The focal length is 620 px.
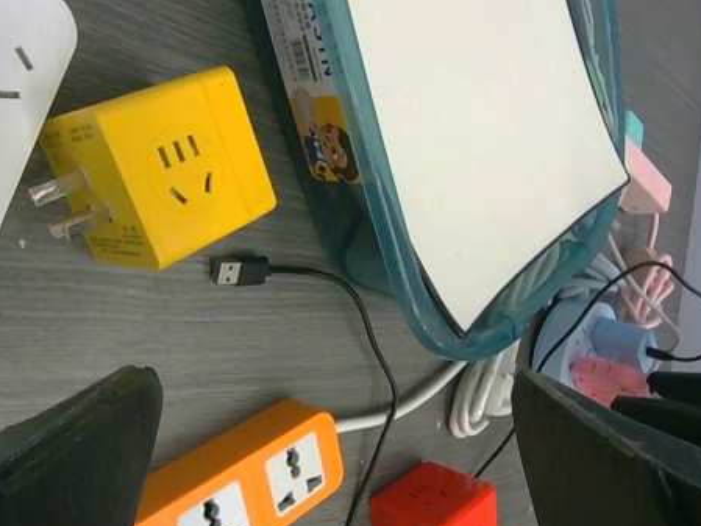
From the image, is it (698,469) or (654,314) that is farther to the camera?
(654,314)

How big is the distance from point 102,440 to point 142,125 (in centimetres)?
12.8

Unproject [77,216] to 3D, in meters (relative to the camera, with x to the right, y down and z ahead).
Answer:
(-0.099, -0.017, 0.223)

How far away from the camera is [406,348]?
40.9 cm

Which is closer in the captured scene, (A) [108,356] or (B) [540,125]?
(A) [108,356]

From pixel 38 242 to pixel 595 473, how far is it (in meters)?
0.223

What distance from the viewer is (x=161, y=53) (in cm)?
27.5

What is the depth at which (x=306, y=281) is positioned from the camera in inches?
13.53

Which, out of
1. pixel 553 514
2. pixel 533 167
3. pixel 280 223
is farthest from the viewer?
pixel 533 167

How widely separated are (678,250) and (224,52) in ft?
2.266

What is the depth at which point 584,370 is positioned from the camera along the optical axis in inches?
19.68

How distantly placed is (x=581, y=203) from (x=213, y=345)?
9.62 inches

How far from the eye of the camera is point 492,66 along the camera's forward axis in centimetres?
34.4

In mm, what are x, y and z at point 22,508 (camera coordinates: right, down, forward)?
(-46, 34, 83)

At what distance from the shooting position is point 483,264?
32.1 cm

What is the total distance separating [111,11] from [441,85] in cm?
15.5

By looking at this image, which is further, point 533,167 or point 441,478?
point 441,478

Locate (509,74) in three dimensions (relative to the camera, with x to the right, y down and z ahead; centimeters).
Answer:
(9.0, -10.6, 35.3)

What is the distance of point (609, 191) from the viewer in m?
0.410

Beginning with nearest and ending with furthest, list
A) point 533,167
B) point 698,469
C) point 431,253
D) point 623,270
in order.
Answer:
point 698,469, point 431,253, point 533,167, point 623,270

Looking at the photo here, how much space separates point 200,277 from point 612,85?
0.995 feet

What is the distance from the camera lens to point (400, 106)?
0.292 metres

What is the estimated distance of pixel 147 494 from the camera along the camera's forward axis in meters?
0.267
